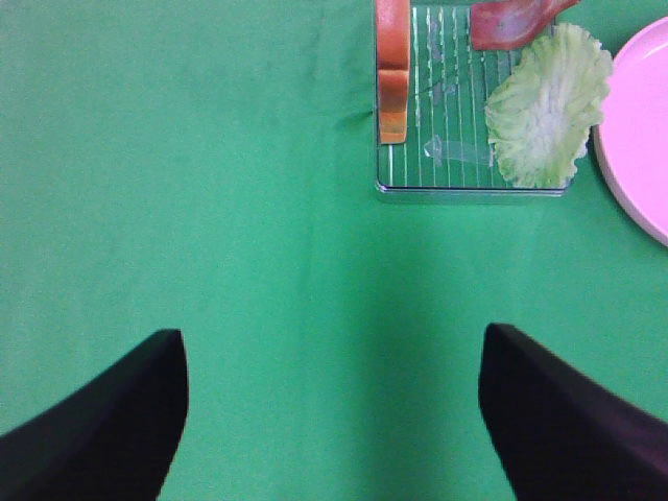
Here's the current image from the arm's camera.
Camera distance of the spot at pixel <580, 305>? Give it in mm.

382 mm.

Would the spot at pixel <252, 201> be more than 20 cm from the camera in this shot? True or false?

True.

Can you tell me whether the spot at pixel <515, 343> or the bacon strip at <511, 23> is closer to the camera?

The spot at pixel <515, 343>.

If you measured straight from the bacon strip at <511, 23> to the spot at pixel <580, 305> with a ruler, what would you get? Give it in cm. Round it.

23 cm.

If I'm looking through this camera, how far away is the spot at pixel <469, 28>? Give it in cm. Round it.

43 cm.

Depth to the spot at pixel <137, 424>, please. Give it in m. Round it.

0.09 m.

